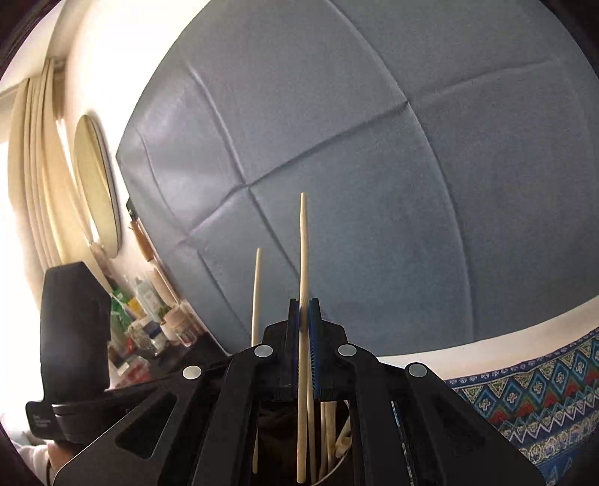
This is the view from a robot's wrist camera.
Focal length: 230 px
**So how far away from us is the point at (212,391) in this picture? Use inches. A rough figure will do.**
The camera is 3 inches from the point at (212,391).

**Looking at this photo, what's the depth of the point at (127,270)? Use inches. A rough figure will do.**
Roughly 26 inches.

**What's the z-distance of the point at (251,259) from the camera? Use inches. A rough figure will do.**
The point at (251,259) sits about 13 inches away.

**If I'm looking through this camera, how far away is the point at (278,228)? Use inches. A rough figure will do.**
It's roughly 11 inches from the lens.

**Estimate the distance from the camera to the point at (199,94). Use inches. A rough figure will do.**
It's roughly 10 inches from the lens.

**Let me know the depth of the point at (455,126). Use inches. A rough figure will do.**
Somewhere near 6 inches.

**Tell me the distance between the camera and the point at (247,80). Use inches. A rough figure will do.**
Approximately 8 inches.

